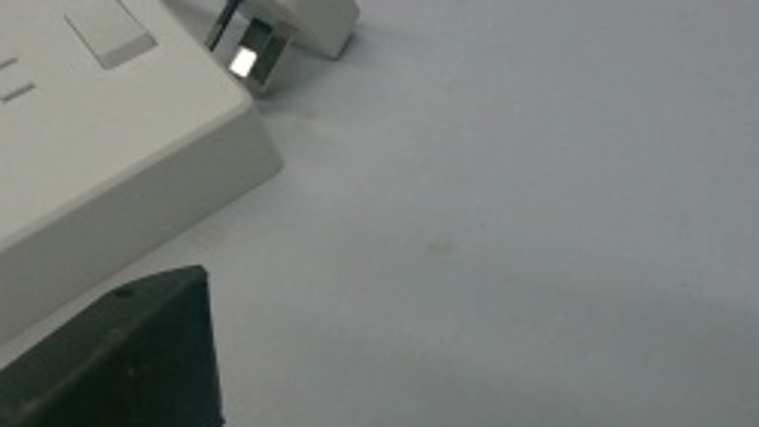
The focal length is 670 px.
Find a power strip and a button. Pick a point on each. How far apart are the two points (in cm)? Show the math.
Power strip: pixel (44, 129), depth ≈ 15.5 cm
Button: pixel (114, 38), depth ≈ 17.1 cm
Gap across the image ≈ 2.8 cm
Depth gap = 17.1 - 15.5 = 1.6 cm
Straight-line distance = √(gap across the image² + depth gap²) = √(2.8² + 1.6²) = 3.2 cm
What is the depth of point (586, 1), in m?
0.210
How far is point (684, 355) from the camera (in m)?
0.144
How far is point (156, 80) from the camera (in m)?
0.161
